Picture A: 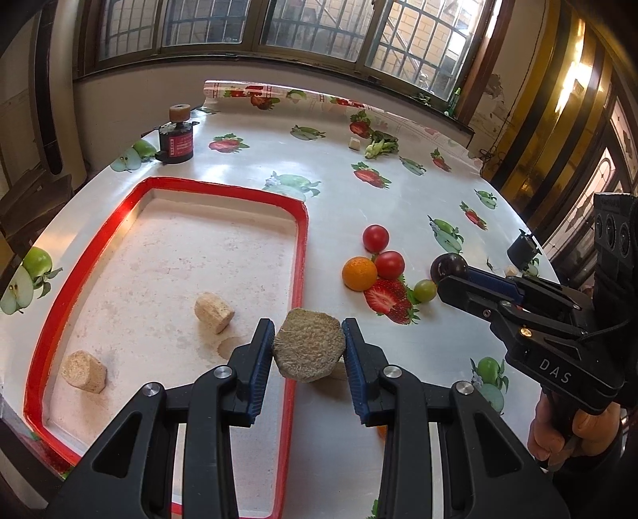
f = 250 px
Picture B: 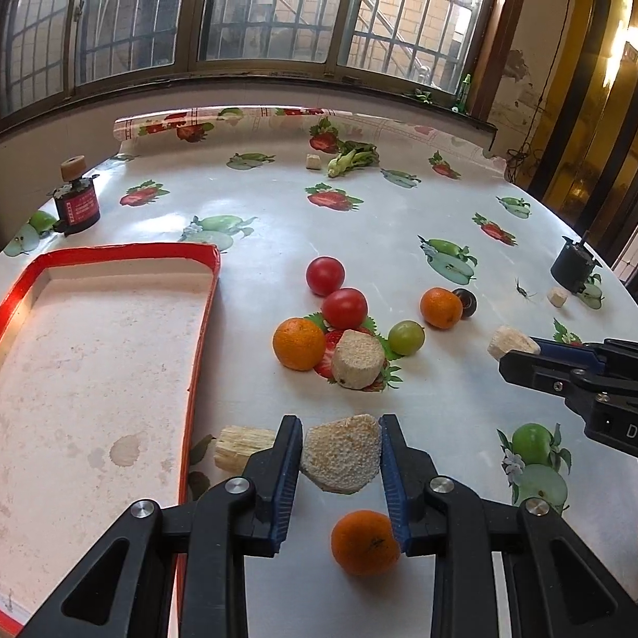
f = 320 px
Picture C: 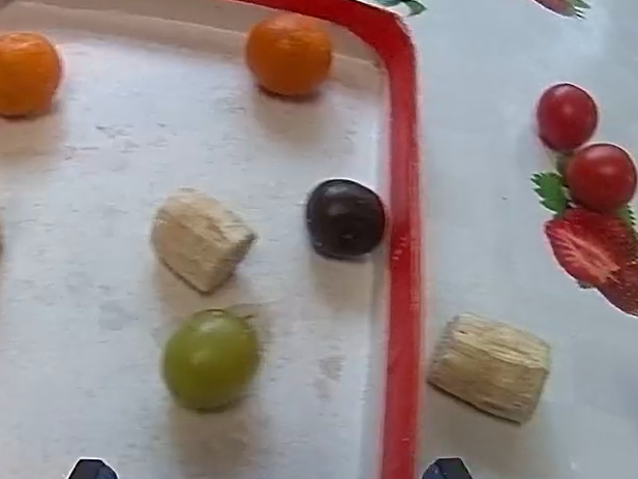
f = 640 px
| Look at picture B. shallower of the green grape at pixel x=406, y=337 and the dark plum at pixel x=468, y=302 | The green grape. |
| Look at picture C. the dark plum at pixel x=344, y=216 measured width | 28 millimeters. |
